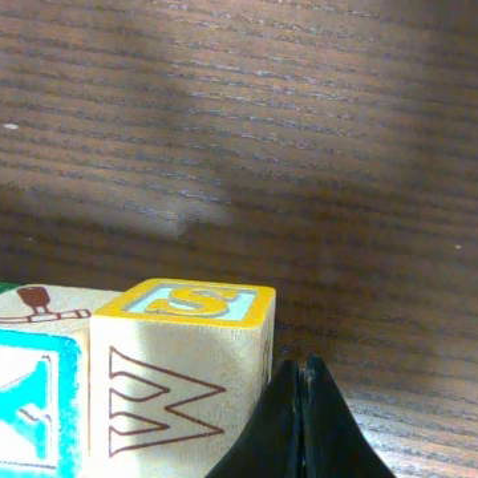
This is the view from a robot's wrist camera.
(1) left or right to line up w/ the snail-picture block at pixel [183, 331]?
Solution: I'd say left.
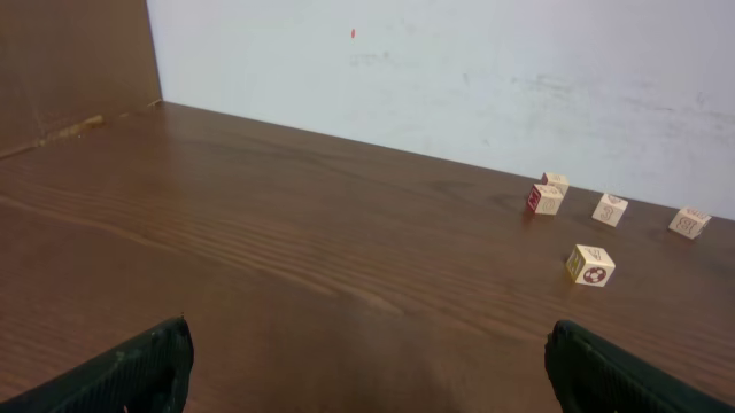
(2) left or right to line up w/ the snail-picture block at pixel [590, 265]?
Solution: I'd say right.
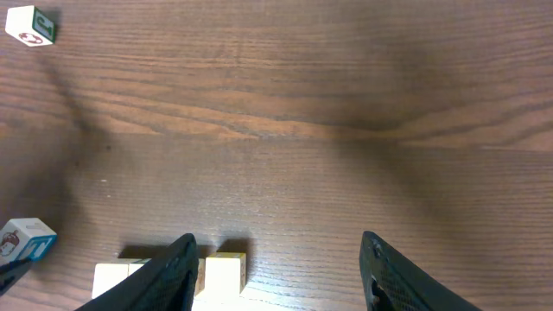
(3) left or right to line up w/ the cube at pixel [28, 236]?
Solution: I'd say left.
